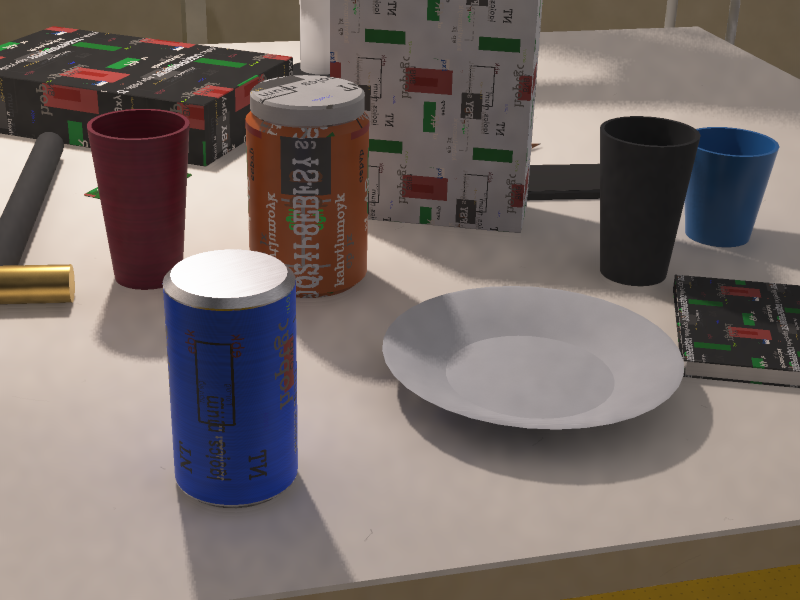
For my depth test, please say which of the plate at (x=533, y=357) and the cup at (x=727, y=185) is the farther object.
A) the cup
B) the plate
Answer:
A) the cup
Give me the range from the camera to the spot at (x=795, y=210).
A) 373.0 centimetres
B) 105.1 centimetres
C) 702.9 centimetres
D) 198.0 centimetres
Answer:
B) 105.1 centimetres
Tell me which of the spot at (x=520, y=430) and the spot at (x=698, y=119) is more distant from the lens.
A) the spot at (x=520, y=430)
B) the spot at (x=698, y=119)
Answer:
B) the spot at (x=698, y=119)
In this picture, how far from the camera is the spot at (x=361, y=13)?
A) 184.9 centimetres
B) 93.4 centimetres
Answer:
B) 93.4 centimetres
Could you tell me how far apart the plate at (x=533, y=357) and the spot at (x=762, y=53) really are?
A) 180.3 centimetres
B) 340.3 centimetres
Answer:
B) 340.3 centimetres
